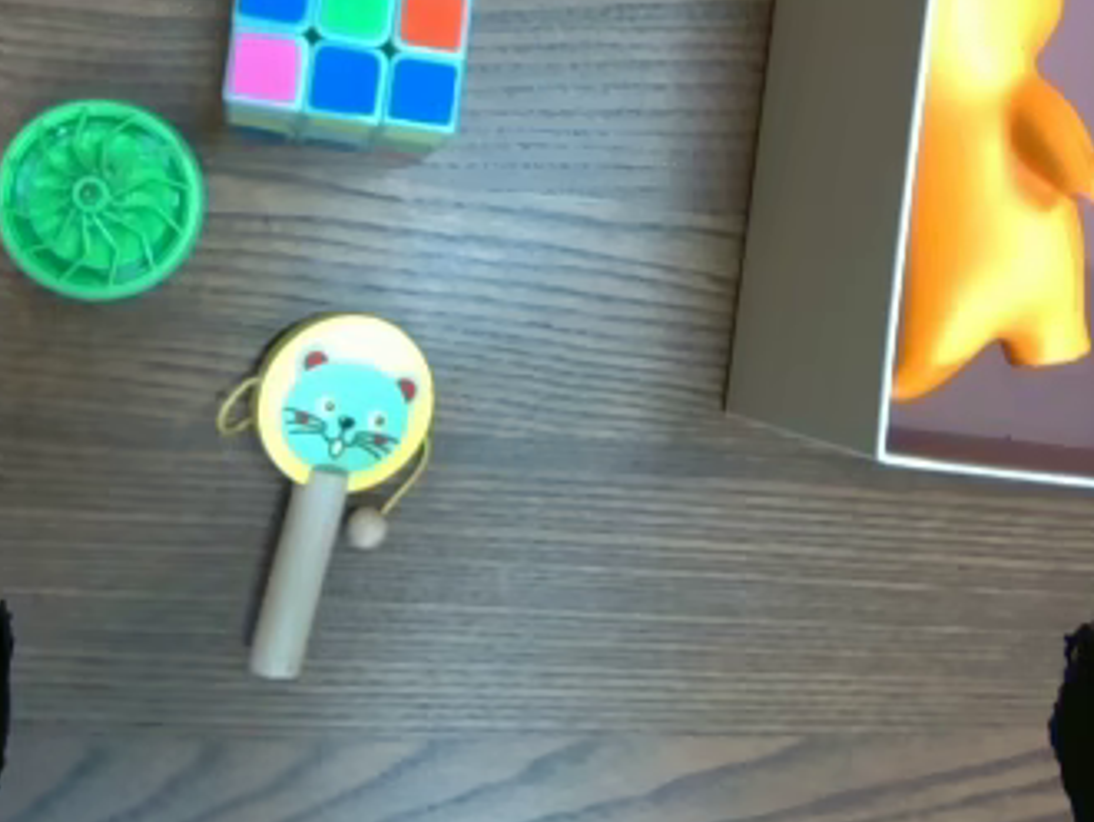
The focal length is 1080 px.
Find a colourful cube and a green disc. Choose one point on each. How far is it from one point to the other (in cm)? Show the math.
Colourful cube: at (353, 4), depth ≈ 25.7 cm
Green disc: at (94, 170), depth ≈ 27.5 cm
Offset in the image plane ≈ 7.9 cm
Depth offset = 27.5 − 25.7 = 1.8 cm
Straight-line distance = √(offset in the image plane² + depth offset²) = √(7.9² + 1.8²) = 8.1 cm
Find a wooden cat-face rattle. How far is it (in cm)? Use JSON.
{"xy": [346, 402], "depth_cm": 29.6}
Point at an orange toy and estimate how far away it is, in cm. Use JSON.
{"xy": [992, 260], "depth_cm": 29.1}
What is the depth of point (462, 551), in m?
0.32
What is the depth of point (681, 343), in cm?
33.5
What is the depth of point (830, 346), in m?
0.28
